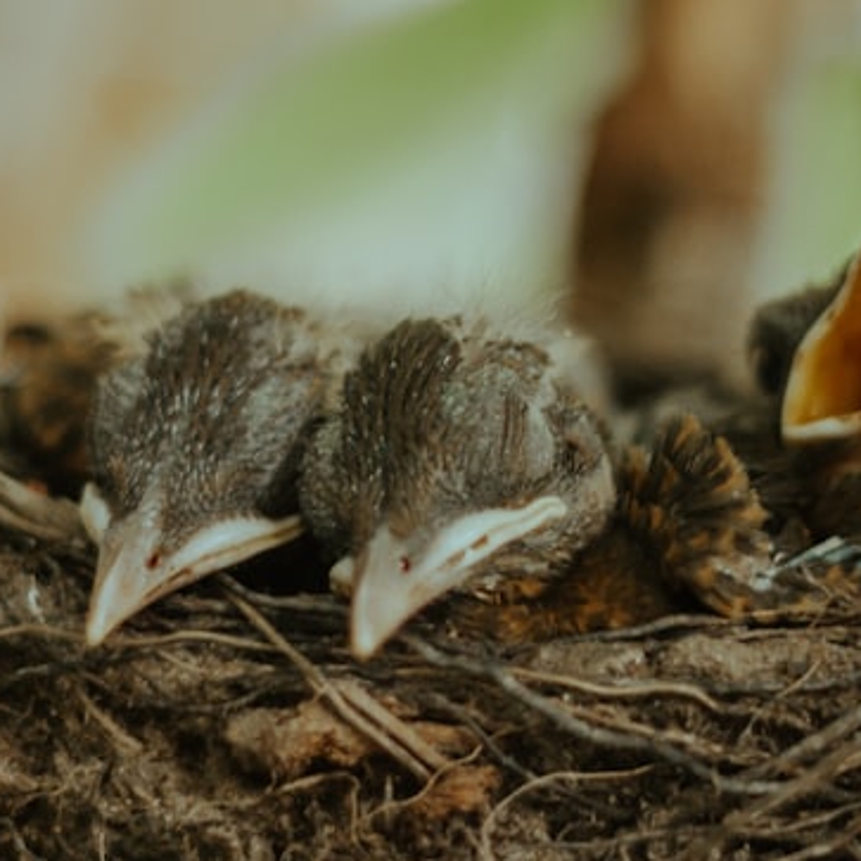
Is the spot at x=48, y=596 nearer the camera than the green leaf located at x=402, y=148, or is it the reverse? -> The spot at x=48, y=596
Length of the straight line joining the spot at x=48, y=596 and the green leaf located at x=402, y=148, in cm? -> Approximately 19.4 cm
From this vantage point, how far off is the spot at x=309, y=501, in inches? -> Approximately 11.2 in
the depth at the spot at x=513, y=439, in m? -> Approximately 0.285 m
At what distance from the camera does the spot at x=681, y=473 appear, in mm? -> Approximately 290 mm
